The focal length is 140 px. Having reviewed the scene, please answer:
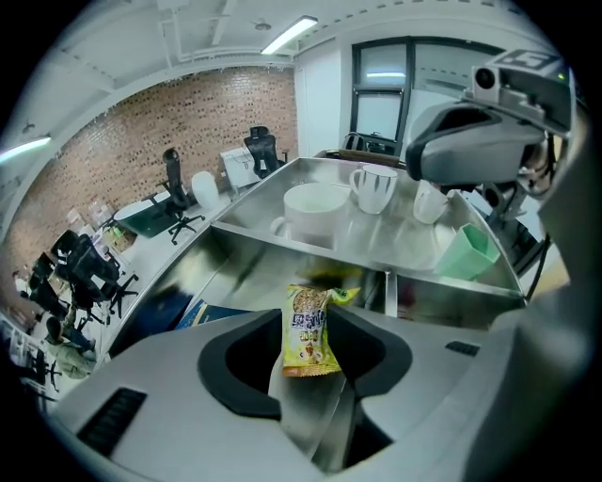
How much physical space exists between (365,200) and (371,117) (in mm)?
2689

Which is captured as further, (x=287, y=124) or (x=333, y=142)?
(x=287, y=124)

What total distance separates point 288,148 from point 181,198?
2.650 m

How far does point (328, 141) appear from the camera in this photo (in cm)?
246.1

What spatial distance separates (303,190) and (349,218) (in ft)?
0.485

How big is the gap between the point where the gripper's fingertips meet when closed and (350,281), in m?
0.056

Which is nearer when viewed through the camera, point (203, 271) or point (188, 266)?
point (188, 266)

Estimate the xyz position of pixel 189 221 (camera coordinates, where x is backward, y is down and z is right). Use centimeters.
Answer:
(-194.3, -27.1, -184.9)

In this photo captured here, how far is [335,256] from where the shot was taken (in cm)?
13.9

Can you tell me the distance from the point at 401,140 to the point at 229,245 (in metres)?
2.626

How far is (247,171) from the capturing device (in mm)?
2408

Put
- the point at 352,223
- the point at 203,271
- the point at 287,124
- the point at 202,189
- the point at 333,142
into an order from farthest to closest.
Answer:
1. the point at 287,124
2. the point at 333,142
3. the point at 202,189
4. the point at 352,223
5. the point at 203,271

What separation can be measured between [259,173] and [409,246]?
2451 millimetres

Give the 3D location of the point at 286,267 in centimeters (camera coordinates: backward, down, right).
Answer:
(-17.8, 3.7, -2.2)

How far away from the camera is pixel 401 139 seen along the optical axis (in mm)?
1644

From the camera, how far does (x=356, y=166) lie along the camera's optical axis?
1.164 ft

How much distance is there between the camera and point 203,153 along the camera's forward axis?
83.77 inches

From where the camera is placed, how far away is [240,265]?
0.218 metres

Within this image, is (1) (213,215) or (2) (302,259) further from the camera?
(1) (213,215)

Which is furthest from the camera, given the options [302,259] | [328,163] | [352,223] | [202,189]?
[202,189]

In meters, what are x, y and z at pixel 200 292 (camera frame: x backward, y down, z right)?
(-0.185, 0.084, -0.159)

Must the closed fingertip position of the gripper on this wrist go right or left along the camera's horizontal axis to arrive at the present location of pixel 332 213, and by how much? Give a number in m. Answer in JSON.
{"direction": "right", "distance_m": 0.026}

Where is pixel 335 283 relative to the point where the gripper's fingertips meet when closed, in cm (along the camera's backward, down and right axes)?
(-5.0, 0.0, 2.9)

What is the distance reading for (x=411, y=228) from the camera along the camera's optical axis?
263 mm

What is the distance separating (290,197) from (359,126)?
2929 millimetres

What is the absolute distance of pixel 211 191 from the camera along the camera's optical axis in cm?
217.5
